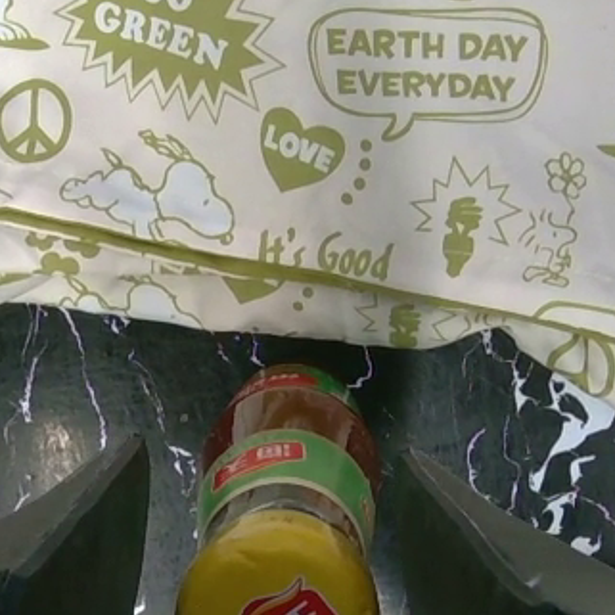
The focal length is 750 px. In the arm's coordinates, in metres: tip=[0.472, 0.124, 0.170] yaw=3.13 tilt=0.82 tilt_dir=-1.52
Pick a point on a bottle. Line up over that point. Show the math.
Bottle: pixel (278, 602)
Spot straight below the gripper: (263, 467)
Offset right in the picture ≈ 0.005 m
Offset up in the picture ≈ -0.015 m
Picture right, in the arm's axes = (cos(yaw), sin(yaw)) = (cos(3.13), sin(3.13)) = (-1.000, 0.012)
Picture up, in the arm's axes = (-sin(yaw), cos(yaw)) = (-0.012, -1.000)
Move = offset right × picture right + offset up × picture up = 0.005 × (-1.000, 0.012) + (-0.015) × (-0.012, -1.000) = (-0.005, 0.015) m
New position = tip + move = (0.472, 0.124) + (-0.005, 0.015) = (0.467, 0.139) m
Distance to move = √((-0.005)² + 0.015²) = 0.016 m
Lined up before moving (within 0.02 m)? 0.016 < 0.02, so yes
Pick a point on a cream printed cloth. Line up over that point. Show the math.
Cream printed cloth: pixel (389, 123)
Spot straight below the gripper: (263, 467)
Offset right in the picture ≈ 0.034 m
Offset up in the picture ≈ 0.095 m
Picture right, in the arm's axes = (cos(yaw), sin(yaw)) = (cos(3.13), sin(3.13)) = (-1.000, 0.012)
Picture up, in the arm's axes = (-sin(yaw), cos(yaw)) = (-0.012, -1.000)
Move = offset right × picture right + offset up × picture up = 0.034 × (-1.000, 0.012) + 0.095 × (-0.012, -1.000) = (-0.035, -0.095) m
New position = tip + move = (0.472, 0.124) + (-0.035, -0.095) = (0.437, 0.029) m
Distance to move = √((-0.035)² + (-0.095)²) = 0.101 m
Lined up before moving (within 0.02 m)? 0.101 ≥ 0.02, so no
